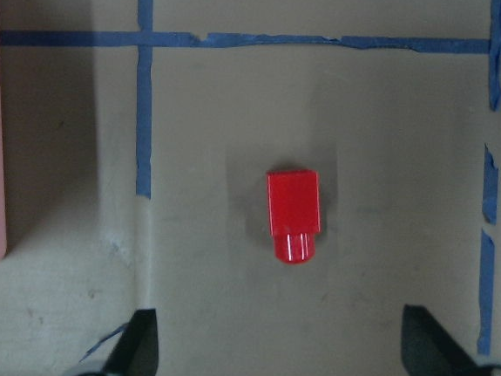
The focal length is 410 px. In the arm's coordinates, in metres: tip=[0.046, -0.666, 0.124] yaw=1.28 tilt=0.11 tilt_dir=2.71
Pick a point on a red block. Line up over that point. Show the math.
Red block: pixel (293, 191)
Spot straight below the gripper: (263, 254)
Offset right in the picture ≈ 0.018 m
Offset up in the picture ≈ 0.044 m
Picture right, in the arm's axes = (cos(yaw), sin(yaw)) = (cos(1.28), sin(1.28)) = (0.287, 0.958)
Picture up, in the arm's axes = (-sin(yaw), cos(yaw)) = (-0.958, 0.287)
Move = offset right × picture right + offset up × picture up = 0.018 × (0.287, 0.958) + 0.044 × (-0.958, 0.287) = (-0.037, 0.030) m
Target = tip + move = (0.046, -0.666) + (-0.037, 0.030) = (0.009, -0.636) m
Distance to move = √((-0.037)² + 0.030²) = 0.048 m
Lined up before moving (within 0.02 m)? 0.048 ≥ 0.02, so no
